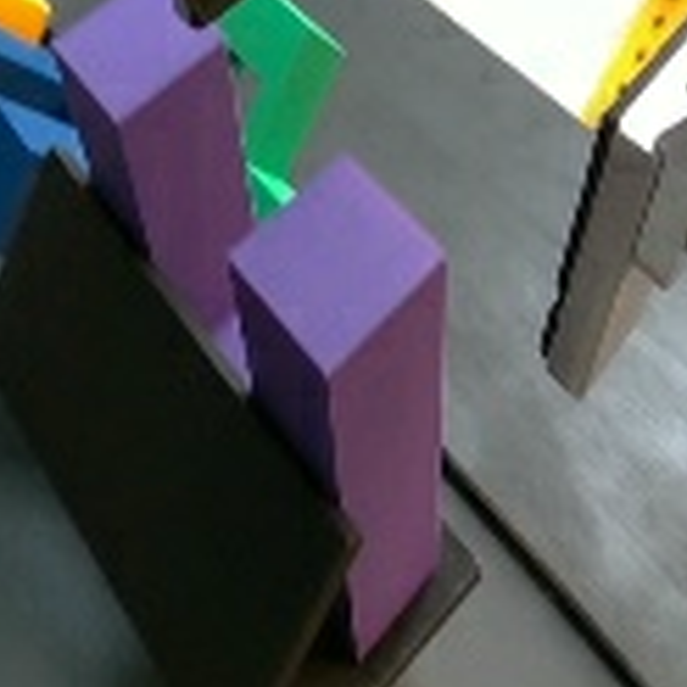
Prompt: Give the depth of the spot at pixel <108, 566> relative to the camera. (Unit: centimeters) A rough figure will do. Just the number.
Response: 21

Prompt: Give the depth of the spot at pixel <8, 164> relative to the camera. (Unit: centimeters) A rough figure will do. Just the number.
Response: 29

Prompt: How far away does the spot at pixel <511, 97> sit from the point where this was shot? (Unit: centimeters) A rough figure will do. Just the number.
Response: 53

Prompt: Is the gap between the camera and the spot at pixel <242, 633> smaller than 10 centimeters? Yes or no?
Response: No.

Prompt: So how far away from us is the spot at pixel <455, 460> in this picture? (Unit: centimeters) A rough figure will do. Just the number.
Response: 42

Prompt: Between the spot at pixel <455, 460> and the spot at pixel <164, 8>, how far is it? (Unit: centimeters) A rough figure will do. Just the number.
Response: 26

